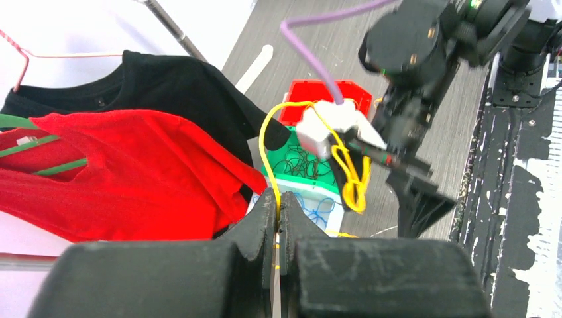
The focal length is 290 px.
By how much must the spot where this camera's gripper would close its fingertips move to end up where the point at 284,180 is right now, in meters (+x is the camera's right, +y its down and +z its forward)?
(0.010, 0.022, 0.431)

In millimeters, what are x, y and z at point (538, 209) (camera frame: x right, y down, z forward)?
(423, 79, 464)

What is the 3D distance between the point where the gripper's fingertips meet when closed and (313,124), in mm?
121

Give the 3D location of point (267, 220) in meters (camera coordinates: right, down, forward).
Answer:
(-0.005, 0.021, 0.099)

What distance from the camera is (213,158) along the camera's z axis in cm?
45.6

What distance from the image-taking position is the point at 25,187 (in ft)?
1.505

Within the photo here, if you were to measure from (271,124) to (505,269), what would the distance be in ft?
1.446

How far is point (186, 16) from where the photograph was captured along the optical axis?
0.787 m

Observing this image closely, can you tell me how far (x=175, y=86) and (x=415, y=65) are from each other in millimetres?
322

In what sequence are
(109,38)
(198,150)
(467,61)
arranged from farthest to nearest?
(109,38), (198,150), (467,61)

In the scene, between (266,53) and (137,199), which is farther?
(266,53)

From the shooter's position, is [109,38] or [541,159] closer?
[541,159]

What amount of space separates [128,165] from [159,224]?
23.0 cm

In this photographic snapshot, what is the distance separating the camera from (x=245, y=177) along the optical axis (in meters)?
0.514

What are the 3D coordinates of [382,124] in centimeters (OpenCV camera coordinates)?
(10.6, -3.8, 29.8)

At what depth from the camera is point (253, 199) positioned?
23.17 inches

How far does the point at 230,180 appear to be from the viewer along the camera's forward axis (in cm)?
51.2

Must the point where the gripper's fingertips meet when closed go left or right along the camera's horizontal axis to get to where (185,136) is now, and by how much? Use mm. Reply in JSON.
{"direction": "left", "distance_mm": 131}

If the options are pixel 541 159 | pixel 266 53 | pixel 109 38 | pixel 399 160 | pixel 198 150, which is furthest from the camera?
pixel 266 53

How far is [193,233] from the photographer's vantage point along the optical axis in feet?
2.081

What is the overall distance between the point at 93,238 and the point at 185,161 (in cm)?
38.5

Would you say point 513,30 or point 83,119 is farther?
point 83,119

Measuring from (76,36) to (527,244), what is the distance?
2.981ft

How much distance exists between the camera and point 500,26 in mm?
257

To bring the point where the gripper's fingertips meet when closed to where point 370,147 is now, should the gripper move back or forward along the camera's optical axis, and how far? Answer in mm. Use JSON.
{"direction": "forward", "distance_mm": 118}

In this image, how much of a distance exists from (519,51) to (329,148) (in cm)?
49.8

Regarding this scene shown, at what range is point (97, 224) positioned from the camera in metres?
0.603
